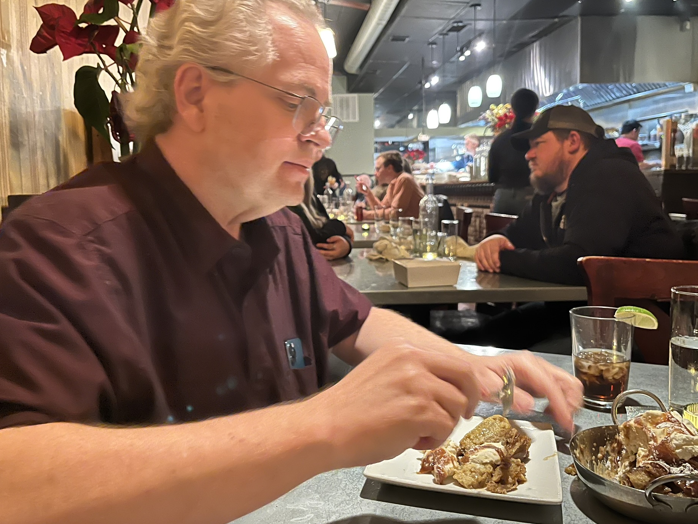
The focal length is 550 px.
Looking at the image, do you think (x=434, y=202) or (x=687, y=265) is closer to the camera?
(x=687, y=265)

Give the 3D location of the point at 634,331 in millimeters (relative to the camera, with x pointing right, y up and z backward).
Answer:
(843, -204, -1657)

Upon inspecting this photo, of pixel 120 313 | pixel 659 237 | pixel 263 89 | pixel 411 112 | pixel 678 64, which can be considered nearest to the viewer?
pixel 120 313

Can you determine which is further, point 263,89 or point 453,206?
point 453,206

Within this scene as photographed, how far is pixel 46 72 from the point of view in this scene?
5.23 ft

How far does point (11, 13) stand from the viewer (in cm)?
136

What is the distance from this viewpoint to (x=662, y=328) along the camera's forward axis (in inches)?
62.1

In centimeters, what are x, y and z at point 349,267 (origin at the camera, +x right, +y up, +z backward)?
(0, -3, -247)

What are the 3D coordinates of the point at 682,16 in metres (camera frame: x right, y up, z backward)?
(4.02, 2.96, -6.71)

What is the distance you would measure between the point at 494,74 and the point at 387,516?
7.20 m

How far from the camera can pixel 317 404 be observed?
0.52m

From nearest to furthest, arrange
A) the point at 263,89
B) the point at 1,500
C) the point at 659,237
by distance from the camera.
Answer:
the point at 1,500
the point at 263,89
the point at 659,237

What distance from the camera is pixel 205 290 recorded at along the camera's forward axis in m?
0.78

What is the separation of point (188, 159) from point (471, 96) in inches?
292

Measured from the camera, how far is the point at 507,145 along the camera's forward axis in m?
4.08

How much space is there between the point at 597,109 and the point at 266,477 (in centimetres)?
869

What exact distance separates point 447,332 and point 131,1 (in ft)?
5.58

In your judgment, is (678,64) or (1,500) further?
(678,64)

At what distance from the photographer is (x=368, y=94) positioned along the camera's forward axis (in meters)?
10.6

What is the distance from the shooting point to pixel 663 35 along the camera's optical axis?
674 cm

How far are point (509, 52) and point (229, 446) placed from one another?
9.11 metres

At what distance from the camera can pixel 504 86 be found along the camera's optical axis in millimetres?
8783

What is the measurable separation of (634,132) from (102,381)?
6.99 meters
